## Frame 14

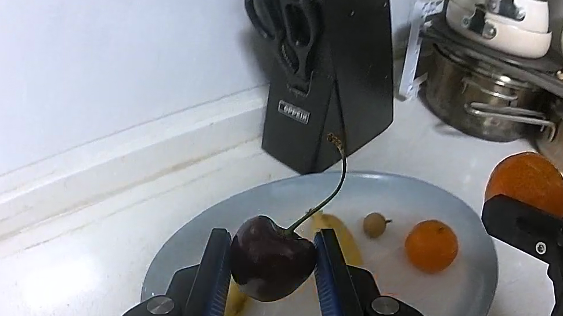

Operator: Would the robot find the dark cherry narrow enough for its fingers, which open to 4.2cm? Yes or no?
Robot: Yes
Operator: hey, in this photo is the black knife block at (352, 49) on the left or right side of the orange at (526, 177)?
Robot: Left
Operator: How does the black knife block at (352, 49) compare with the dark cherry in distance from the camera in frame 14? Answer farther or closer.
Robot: Farther
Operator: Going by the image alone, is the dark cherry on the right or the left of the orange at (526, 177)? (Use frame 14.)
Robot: Left
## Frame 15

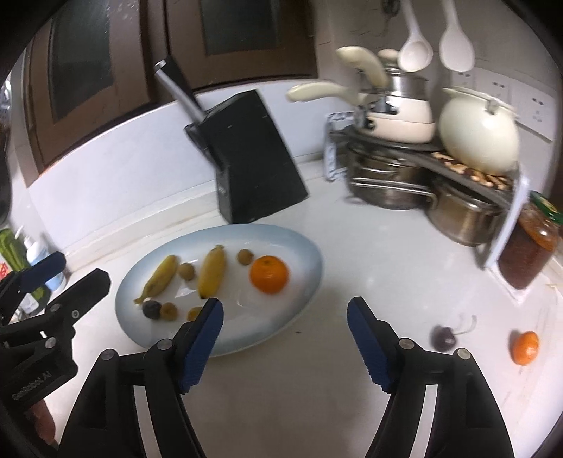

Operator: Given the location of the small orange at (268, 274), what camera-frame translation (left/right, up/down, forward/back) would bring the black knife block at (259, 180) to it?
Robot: 2.5cm right, then 14.3cm down, then 11.1cm back
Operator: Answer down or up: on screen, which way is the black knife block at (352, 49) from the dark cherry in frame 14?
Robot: Up
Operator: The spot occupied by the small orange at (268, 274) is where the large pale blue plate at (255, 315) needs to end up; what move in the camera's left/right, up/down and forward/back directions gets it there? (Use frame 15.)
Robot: 1.6cm right, then 4.9cm up, then 0.7cm forward
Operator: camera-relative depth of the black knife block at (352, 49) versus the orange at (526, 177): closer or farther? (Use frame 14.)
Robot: Farther
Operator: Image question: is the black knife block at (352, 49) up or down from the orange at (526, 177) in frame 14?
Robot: Up
